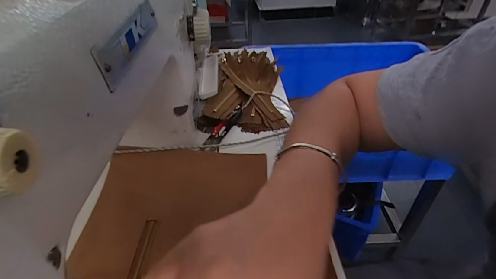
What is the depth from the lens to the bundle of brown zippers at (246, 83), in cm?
50.3
